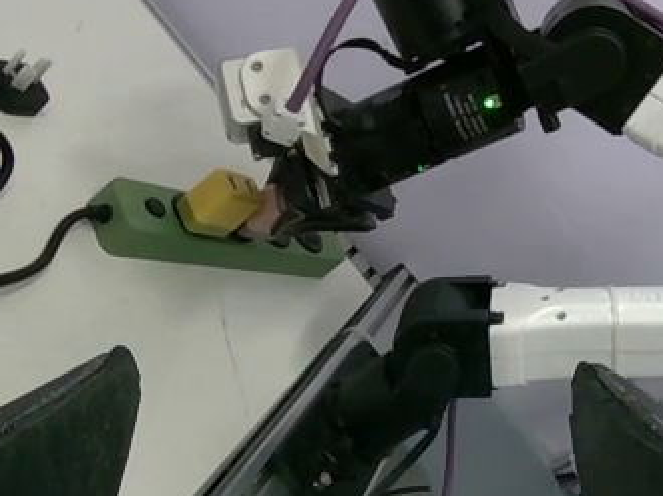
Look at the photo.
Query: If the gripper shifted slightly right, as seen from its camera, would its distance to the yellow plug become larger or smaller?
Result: larger
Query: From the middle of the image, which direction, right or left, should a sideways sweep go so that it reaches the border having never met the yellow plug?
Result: right
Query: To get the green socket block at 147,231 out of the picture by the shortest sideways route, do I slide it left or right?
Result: left
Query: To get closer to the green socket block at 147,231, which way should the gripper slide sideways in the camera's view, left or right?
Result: left
